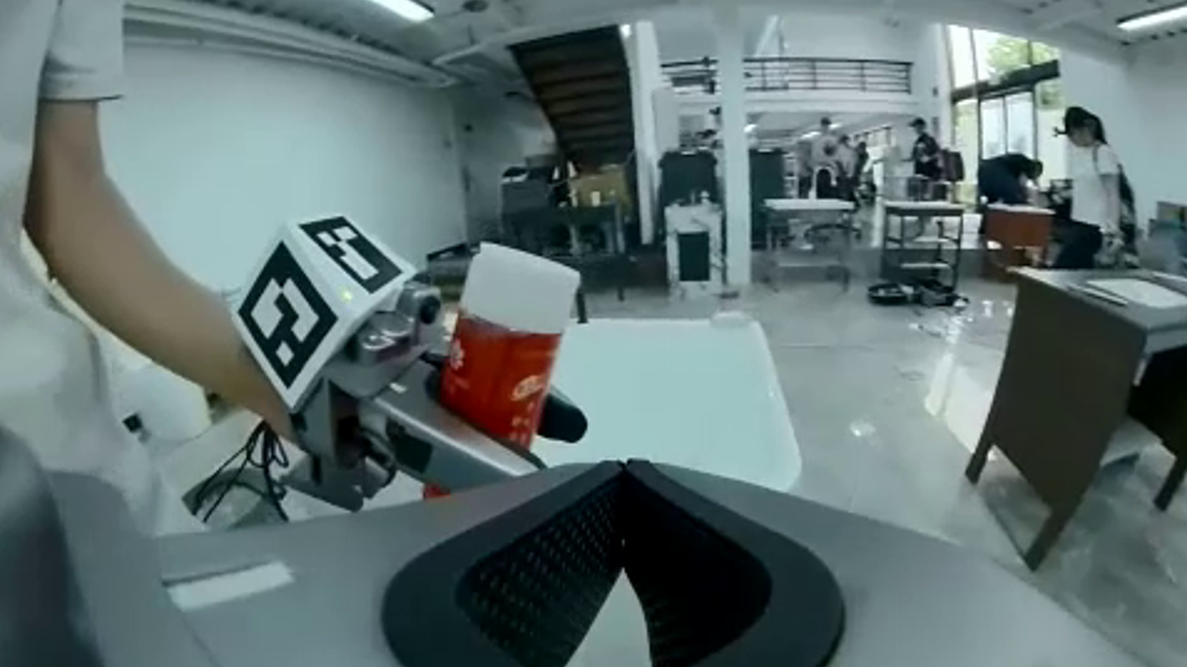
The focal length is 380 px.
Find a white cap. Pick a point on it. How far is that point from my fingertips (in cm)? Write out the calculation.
Where the fingertips would meet: at (608, 460), depth ≈ 10.7 cm
White cap: at (516, 292), depth ≈ 16.8 cm
Ahead = object depth − fingertip depth = 16.8 − 10.7 = 6.1 cm
Right of the fingertips ≈ -4.6 cm
Down from the fingertips ≈ -4.9 cm
Straight-line distance = √(ahead² + right² + down²) = √(6.1² + (-4.6)² + (-4.9)²) = 9.1 cm
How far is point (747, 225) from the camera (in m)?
3.219
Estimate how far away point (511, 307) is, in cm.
16.8
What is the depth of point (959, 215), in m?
2.760
